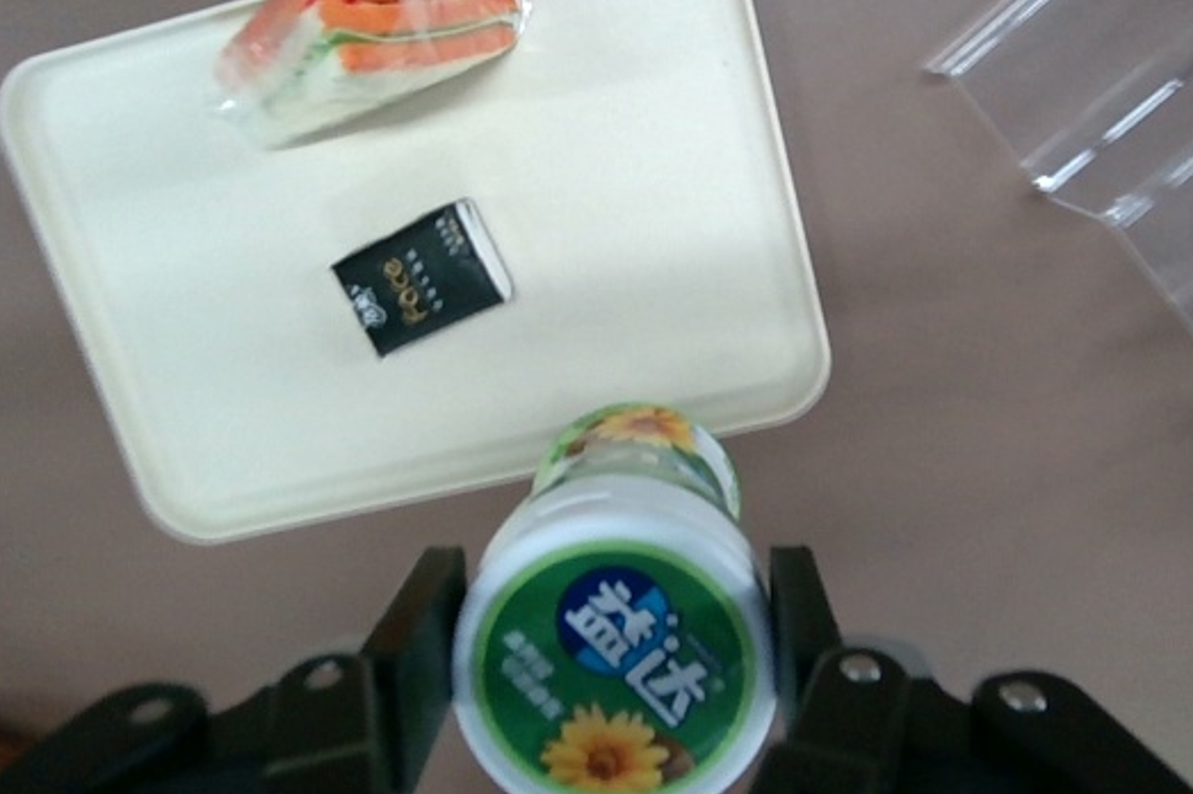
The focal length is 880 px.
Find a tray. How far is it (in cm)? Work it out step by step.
Location: (614, 149)
Edges: (76, 328), (778, 137)
Span in the image = √((778 − 76)² + (328 − 137)²) = 728 px
Physical span ≈ 38.4 cm
Depth = focal length × physical span / span in the image = 880 × 38.4 / 728 = 46.4 cm
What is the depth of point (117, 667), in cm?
50.6
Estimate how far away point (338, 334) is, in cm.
45.9
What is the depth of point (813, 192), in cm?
43.7
